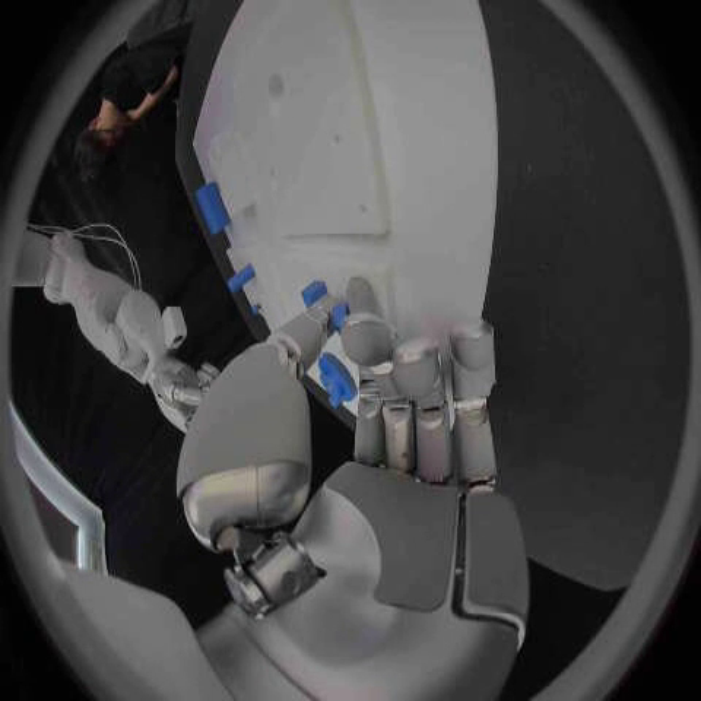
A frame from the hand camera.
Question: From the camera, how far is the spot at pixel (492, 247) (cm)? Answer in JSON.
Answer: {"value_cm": 7.6}

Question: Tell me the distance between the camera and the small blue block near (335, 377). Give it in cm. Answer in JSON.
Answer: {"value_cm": 22.8}

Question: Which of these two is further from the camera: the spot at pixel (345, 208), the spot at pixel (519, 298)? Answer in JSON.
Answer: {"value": "spot at pixel (345, 208)"}

